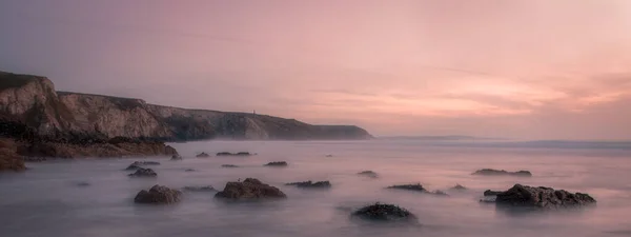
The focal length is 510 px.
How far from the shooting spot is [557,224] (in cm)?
1238

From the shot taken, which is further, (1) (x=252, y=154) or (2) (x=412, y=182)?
(1) (x=252, y=154)

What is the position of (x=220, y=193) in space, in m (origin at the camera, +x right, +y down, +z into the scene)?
(-3.11, 2.44, 16.67)

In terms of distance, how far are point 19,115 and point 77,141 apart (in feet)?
50.6

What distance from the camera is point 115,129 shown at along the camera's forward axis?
70875 mm

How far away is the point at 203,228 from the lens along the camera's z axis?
38.5ft

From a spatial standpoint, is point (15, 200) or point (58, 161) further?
point (58, 161)

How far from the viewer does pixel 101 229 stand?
11.3 meters

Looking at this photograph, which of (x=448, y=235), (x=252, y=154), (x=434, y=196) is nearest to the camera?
(x=448, y=235)

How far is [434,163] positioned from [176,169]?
20.1 metres

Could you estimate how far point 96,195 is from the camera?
1719 cm

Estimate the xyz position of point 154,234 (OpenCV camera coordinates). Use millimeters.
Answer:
(-3426, 2455, 10812)

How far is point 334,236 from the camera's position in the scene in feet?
35.6

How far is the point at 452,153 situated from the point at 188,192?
1913 inches

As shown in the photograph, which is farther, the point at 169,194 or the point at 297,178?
the point at 297,178

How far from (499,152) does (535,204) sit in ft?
180

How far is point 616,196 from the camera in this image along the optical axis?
60.9 ft

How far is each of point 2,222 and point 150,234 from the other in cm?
379

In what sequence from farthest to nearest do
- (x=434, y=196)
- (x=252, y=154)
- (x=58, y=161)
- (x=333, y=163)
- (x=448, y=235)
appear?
(x=252, y=154), (x=333, y=163), (x=58, y=161), (x=434, y=196), (x=448, y=235)

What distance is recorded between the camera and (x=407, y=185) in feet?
66.2

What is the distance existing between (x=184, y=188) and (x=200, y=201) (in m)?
3.37

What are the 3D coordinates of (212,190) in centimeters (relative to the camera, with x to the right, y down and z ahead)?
(-376, 262, 1866)

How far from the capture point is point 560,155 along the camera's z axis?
5569 cm
